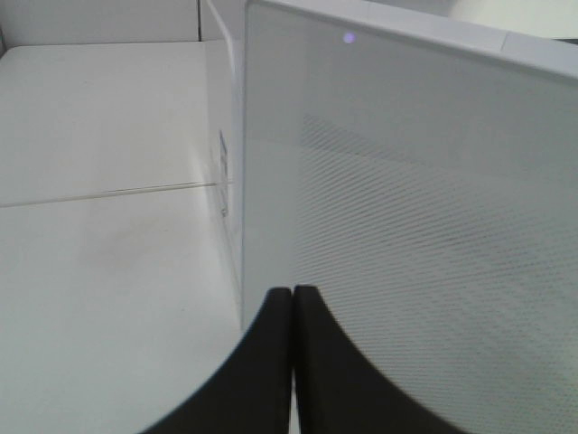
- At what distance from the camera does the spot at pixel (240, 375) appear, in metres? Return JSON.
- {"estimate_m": 0.077}
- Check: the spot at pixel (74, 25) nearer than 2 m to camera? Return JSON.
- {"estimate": true}
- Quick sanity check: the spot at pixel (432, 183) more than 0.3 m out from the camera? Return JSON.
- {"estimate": false}
